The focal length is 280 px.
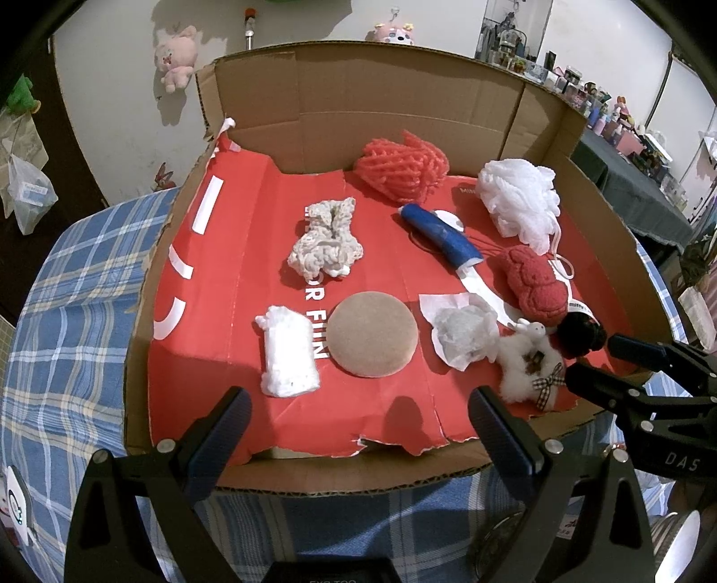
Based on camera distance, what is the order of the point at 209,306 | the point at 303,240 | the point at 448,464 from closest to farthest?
the point at 448,464 < the point at 209,306 < the point at 303,240

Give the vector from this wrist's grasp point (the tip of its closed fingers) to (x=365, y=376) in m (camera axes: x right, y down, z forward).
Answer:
(0.004, 0.003, 0.025)

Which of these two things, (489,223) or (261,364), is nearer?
(261,364)

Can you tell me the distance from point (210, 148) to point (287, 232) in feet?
0.322

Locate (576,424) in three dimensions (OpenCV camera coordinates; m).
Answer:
(0.123, 0.064, 0.109)

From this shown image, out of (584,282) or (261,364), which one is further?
(584,282)

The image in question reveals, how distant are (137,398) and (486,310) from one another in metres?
0.202

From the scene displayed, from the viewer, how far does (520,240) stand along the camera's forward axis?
214 millimetres

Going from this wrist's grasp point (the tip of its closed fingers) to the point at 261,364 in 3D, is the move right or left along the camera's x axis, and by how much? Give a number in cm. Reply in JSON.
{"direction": "left", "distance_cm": 5.8}

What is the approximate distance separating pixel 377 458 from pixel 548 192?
0.258 meters

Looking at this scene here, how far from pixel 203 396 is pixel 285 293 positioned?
0.087 meters

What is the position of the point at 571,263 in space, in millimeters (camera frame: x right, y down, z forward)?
(221, -50, 221)

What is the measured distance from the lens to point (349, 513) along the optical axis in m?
0.117

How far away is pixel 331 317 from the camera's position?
166 mm

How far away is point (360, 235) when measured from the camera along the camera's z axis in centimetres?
21.3

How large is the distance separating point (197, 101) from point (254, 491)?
48.10 inches

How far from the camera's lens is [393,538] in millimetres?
113

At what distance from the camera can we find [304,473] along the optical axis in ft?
0.360

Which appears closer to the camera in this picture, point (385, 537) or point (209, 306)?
point (385, 537)

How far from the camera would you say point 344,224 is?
191 mm

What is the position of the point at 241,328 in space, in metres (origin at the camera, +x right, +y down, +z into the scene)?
(-0.071, 0.010, 0.155)

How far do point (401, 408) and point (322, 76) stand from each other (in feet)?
0.839

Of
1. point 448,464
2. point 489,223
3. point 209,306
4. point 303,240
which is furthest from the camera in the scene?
point 489,223

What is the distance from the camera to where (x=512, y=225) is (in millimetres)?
207

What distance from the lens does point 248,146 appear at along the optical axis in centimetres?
21.1

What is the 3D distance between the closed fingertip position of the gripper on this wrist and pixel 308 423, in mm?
40

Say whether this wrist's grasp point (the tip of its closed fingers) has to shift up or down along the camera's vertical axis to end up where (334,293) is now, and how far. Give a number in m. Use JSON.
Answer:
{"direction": "up", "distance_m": 0.046}
